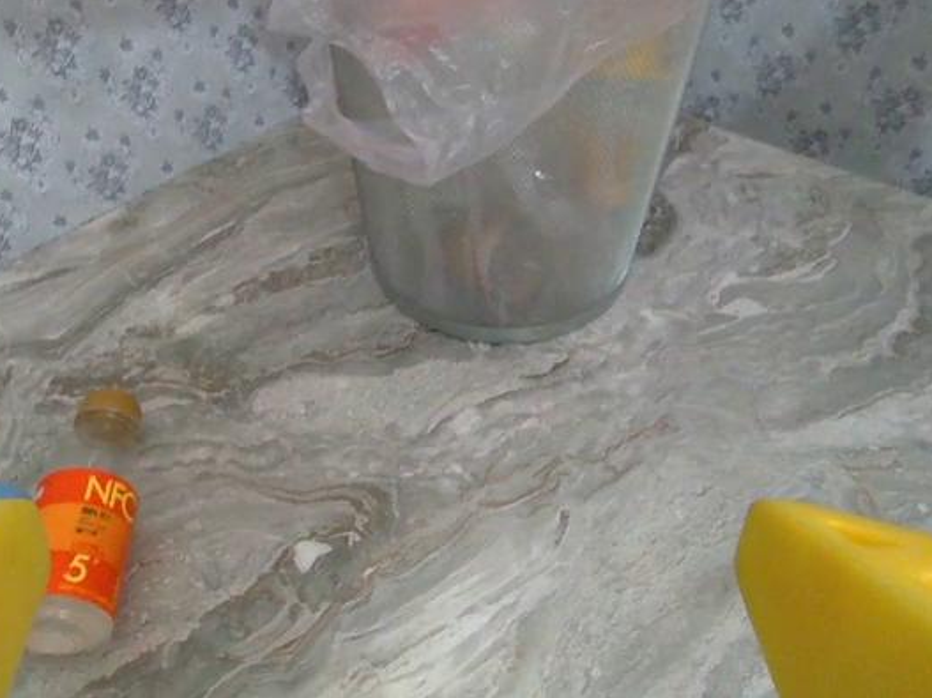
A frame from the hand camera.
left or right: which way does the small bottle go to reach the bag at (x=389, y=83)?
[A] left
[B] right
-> B
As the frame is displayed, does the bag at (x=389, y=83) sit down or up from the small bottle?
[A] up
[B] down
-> A
